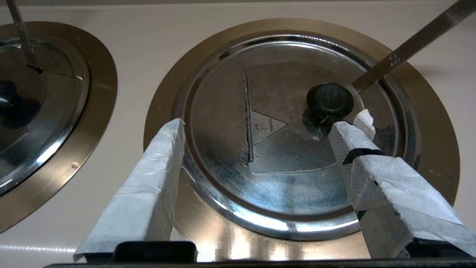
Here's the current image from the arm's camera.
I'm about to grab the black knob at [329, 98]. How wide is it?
4.2 centimetres
